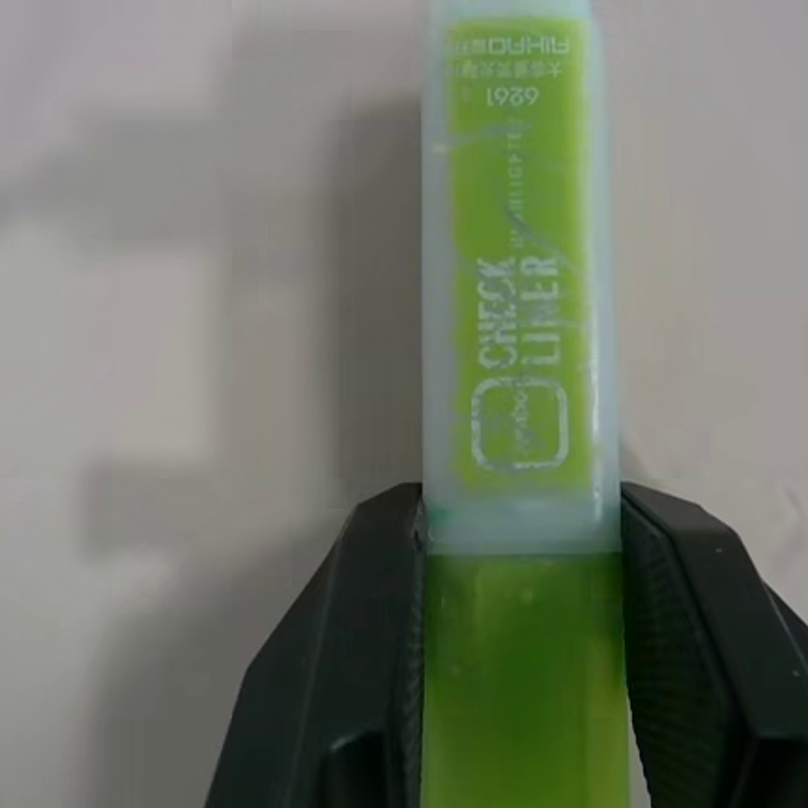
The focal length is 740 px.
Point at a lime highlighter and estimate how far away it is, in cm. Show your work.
Position in the image: (528, 721)
Edge pixels: (426, 421), (614, 420)
Apparent size = sqrt((614 - 426)^2 + (421 - 420)^2) = 188 px
Real size ≈ 2.3 cm
Depth = focal length * real size / apparent size = 740 * 2.3 / 188 = 9.1 cm
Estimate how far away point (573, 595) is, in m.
0.088
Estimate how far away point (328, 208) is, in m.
0.113
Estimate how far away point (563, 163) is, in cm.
9.0
